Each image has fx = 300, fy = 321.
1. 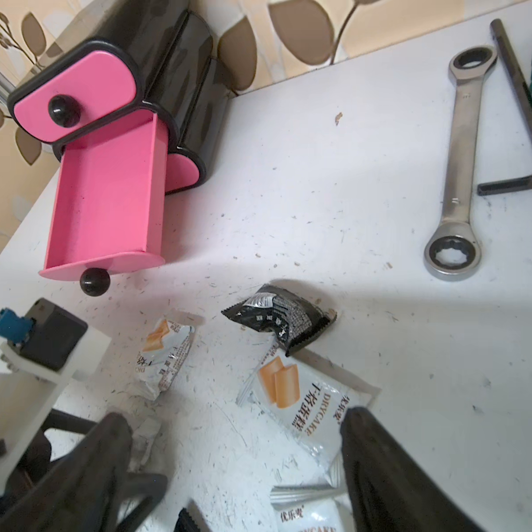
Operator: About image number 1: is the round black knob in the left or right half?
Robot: left
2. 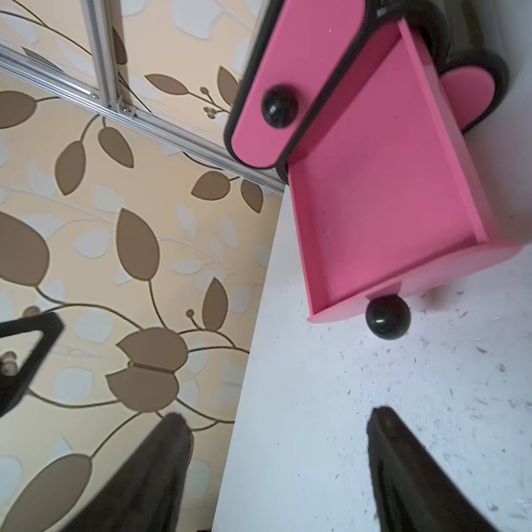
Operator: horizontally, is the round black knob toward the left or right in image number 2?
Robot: right
